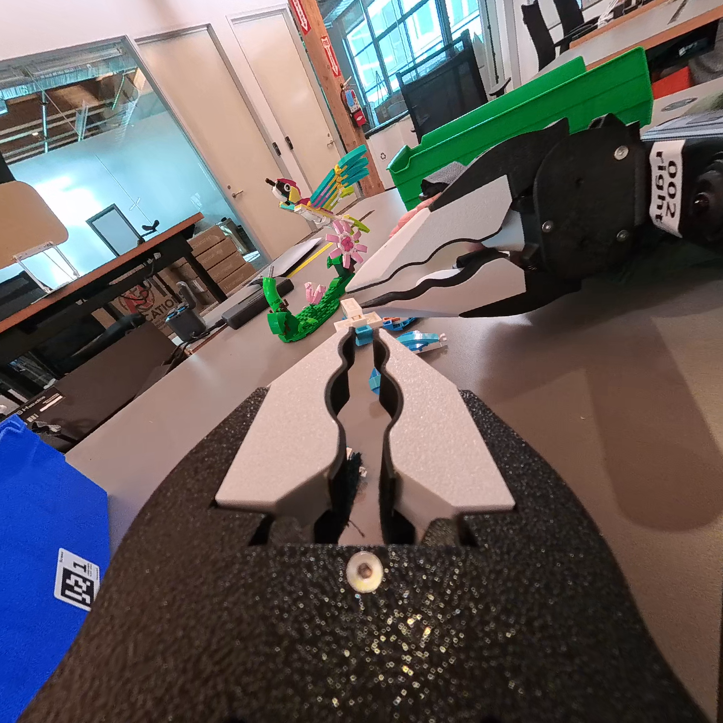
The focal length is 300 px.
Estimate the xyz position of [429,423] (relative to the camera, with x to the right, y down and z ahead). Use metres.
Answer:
(0.019, 0.017, 0.083)

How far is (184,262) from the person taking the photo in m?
3.690

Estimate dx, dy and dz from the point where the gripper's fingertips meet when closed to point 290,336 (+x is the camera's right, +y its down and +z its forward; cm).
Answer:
(-8.9, -1.6, 22.5)

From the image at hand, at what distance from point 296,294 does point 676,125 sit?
45.8 cm

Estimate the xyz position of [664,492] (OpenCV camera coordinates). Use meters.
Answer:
(0.122, 0.053, 0.122)

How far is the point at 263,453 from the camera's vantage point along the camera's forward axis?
7.4 centimetres

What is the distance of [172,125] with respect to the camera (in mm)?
3340

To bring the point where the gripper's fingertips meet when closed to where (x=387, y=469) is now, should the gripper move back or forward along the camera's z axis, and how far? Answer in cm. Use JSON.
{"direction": "back", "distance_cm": 8.0}

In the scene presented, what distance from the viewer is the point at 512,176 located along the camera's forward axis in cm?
15.4

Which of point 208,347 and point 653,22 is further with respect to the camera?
point 653,22

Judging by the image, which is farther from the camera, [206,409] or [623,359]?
[206,409]

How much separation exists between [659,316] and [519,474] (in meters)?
0.192

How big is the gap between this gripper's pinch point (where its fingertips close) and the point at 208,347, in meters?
0.428

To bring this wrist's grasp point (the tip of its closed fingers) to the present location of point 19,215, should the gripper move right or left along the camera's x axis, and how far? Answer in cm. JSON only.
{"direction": "left", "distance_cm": 132.7}

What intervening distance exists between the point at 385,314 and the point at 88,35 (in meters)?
4.602

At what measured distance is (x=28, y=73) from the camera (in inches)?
102.72

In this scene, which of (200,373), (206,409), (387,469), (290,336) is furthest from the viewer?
(200,373)

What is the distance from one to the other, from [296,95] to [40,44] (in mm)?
2649

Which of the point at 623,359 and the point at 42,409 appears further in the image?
the point at 42,409

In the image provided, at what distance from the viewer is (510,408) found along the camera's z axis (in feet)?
0.592

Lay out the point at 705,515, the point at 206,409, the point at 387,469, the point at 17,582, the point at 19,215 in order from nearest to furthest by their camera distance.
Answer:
the point at 387,469
the point at 705,515
the point at 17,582
the point at 206,409
the point at 19,215

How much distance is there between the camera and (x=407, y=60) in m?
4.783

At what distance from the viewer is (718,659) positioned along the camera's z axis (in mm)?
89

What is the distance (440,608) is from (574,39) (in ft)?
10.596

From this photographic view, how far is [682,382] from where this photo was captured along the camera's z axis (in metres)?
0.151

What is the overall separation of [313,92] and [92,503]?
5771mm

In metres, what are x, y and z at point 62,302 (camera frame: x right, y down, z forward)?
(-1.341, -0.264, 1.361)
